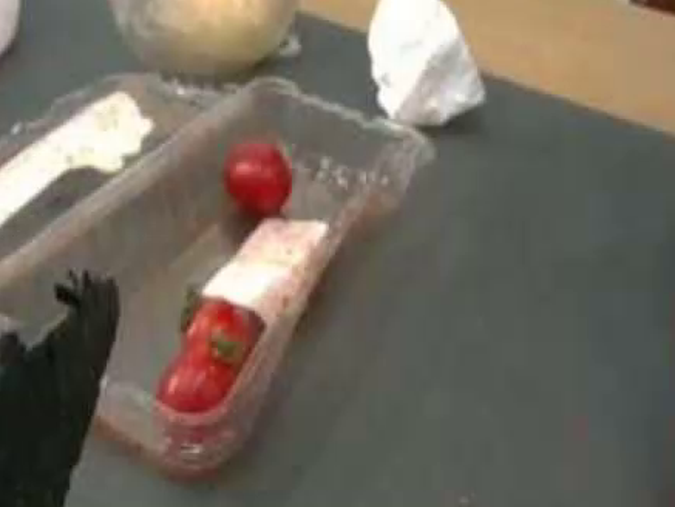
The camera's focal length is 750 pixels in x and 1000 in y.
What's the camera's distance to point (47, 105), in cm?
Approx. 42.4 centimetres.
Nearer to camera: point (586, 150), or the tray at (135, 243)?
The tray at (135, 243).
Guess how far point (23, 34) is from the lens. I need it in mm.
Approx. 493 millimetres.
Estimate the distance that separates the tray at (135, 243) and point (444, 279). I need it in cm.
Approx. 13.5 centimetres.
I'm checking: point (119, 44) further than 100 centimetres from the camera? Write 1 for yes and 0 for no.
0
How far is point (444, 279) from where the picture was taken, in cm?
Approx. 33.9 centimetres.
